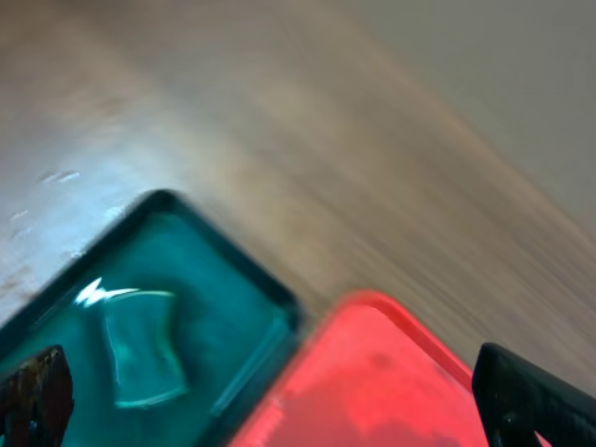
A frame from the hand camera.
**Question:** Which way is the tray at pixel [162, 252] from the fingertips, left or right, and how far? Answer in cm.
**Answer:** Best guess: 11 centimetres to the left.

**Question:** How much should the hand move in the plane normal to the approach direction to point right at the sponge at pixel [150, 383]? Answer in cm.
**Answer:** It's 11 centimetres to the left and 20 centimetres down.

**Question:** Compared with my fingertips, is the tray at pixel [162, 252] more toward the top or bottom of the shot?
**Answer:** The tray at pixel [162, 252] is closer to the top edge than the fingertips.

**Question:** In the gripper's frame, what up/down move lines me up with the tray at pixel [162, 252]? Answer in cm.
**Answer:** The TCP, moving up or down in the gripper frame to center on the tray at pixel [162, 252], needs to go 12 centimetres down.

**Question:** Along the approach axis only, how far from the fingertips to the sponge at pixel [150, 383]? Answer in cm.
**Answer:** Estimated 18 centimetres.

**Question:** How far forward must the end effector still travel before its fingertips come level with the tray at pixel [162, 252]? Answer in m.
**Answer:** Around 0.26 metres to go.

